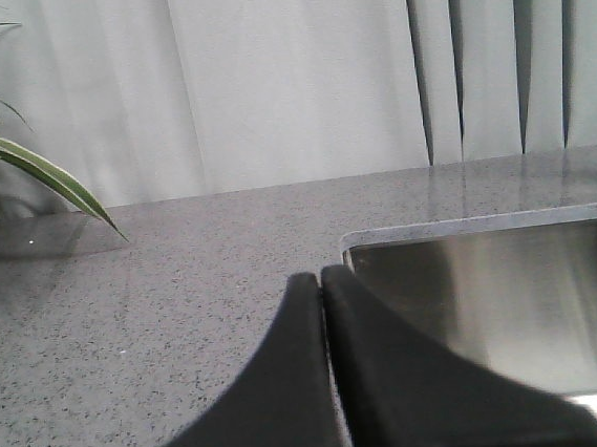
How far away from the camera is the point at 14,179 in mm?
643

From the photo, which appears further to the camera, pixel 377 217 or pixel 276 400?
pixel 377 217

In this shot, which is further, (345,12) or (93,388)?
(345,12)

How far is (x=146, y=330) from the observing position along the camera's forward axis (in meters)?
0.374

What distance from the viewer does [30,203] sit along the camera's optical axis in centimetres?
65.5

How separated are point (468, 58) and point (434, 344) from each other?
56.7cm

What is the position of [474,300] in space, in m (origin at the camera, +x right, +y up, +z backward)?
(0.162, -0.070, -0.490)

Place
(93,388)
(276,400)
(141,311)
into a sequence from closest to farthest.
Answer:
(276,400) < (93,388) < (141,311)

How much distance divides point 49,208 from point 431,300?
482mm

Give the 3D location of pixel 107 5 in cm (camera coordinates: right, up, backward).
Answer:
(-21.5, 24.6, -56.6)

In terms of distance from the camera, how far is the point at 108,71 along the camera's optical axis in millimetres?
593

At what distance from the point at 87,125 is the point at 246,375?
61.2 centimetres

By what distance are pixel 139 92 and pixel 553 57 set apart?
470mm

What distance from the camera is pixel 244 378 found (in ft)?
0.244

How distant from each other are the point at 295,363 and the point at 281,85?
1.821 ft

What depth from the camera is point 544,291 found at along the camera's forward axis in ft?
1.597

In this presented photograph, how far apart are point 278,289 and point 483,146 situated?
0.346 metres

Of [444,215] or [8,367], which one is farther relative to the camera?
[444,215]

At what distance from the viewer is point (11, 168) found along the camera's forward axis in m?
0.638

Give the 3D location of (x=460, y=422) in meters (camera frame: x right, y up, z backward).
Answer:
(0.016, -0.020, -0.055)

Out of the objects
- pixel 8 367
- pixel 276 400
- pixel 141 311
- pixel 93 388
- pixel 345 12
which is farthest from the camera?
pixel 345 12

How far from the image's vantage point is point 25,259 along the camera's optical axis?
531 millimetres

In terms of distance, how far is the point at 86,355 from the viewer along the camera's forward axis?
35.3cm
